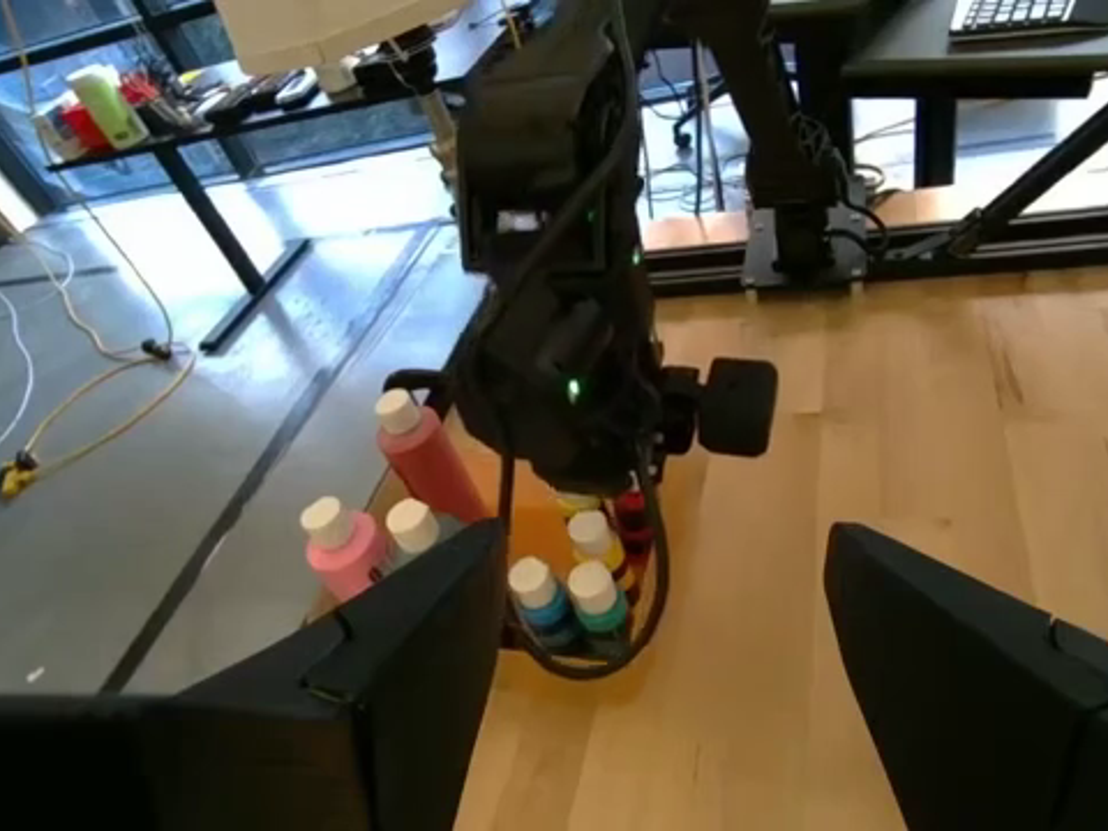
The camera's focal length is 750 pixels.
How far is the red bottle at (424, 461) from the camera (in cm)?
55.6
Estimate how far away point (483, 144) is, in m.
0.33
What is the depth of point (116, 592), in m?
2.02
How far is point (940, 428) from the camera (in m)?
0.61
